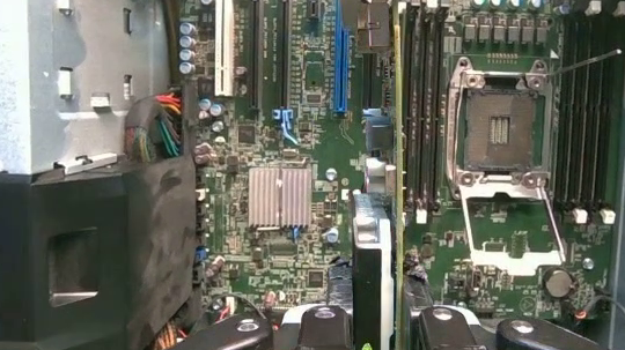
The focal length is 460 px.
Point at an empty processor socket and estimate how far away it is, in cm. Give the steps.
Pixel: (499, 128)
Edge pixels: (498, 170), (501, 90)
Span in pixels = √((501 - 498)² + (170 - 90)²) = 80 px
Actual span ≈ 5.8 cm
Depth = focal length × actual span / span in pixels = 460 × 5.8 / 80 = 33.4 cm
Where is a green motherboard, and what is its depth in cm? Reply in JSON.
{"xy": [298, 88], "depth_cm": 32.7}
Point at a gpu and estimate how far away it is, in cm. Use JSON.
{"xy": [377, 251], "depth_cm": 12.7}
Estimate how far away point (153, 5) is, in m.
0.297
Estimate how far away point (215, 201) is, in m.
0.332
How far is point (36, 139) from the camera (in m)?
0.187
